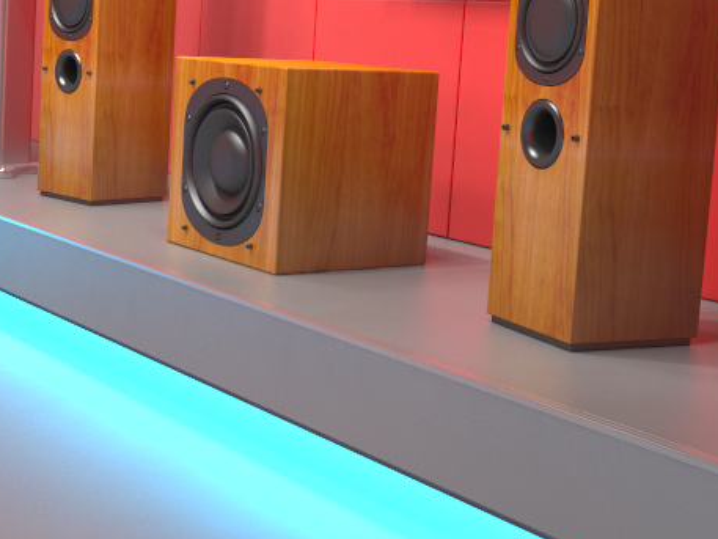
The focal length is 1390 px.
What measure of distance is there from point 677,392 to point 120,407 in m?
1.02

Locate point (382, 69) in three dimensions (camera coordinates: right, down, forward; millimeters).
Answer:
(42, -358, 2501)

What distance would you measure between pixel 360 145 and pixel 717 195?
0.61 m

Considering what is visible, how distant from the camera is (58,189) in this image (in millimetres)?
3154

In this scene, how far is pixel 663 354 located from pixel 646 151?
0.94ft

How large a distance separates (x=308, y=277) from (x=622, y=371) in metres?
0.68

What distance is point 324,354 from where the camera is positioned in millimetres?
2029

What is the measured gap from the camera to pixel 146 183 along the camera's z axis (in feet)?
10.5

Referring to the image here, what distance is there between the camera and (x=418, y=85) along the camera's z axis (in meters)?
2.55

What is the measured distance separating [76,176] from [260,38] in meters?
0.64

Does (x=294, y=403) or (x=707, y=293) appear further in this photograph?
(x=707, y=293)

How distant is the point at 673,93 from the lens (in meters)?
2.01

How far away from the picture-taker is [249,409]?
249 cm

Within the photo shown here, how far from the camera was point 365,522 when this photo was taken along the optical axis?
1985 millimetres

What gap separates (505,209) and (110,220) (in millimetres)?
1075

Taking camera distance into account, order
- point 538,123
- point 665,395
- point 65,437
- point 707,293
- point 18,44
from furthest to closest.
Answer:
point 18,44, point 707,293, point 65,437, point 538,123, point 665,395

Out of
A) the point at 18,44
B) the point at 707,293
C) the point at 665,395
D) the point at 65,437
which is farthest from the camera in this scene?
the point at 18,44

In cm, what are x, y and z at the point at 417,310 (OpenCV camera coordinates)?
(9, 6, 221)

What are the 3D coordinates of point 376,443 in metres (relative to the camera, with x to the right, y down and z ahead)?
(0.02, 0.24, 1.95)

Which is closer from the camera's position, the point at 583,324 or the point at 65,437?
the point at 583,324

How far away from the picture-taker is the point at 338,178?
8.09 feet

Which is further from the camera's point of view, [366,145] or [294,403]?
[366,145]

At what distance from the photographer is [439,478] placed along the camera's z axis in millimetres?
1856
